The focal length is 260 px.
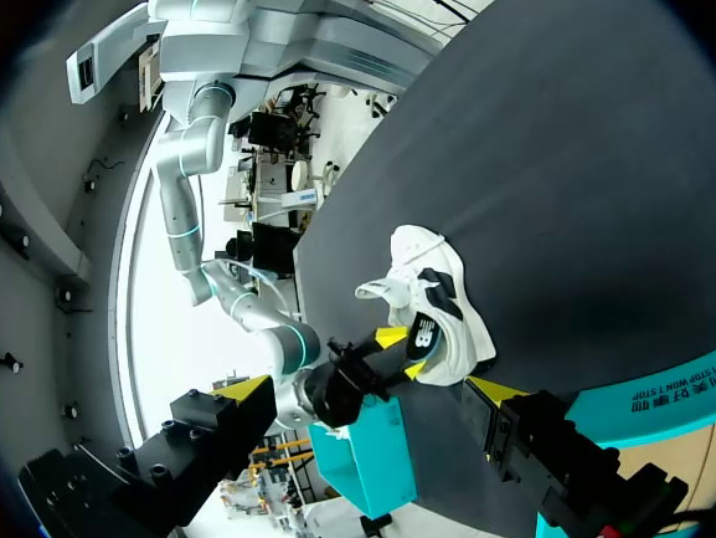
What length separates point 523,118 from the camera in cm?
28.1

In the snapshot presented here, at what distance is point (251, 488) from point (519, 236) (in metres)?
3.73

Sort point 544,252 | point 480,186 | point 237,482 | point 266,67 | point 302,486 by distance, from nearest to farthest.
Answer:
point 544,252, point 480,186, point 266,67, point 237,482, point 302,486

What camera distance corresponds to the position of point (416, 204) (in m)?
0.50

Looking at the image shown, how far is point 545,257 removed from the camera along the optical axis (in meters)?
0.28

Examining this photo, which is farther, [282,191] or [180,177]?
[282,191]

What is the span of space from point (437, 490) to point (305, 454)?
271.1 centimetres

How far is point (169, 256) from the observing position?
2824 millimetres

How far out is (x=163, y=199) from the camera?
0.49 metres

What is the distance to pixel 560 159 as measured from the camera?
0.799 feet

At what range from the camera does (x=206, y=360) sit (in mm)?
2651

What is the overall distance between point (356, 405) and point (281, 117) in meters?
3.53

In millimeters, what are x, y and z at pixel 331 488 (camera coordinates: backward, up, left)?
(-2551, -2882, 383)

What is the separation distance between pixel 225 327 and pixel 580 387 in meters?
3.35

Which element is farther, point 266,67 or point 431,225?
point 266,67

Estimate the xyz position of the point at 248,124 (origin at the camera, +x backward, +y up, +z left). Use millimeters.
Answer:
(-2743, 1822, 1383)

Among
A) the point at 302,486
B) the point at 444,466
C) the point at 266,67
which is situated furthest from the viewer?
the point at 302,486

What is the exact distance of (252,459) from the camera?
203.8cm

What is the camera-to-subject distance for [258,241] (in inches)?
87.78

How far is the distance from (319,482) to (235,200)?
4.05 metres

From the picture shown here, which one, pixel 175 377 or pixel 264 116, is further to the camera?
pixel 264 116

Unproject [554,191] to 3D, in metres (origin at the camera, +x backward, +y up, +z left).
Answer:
(-0.259, 0.104, -0.251)

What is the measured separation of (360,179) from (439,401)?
57.9 centimetres
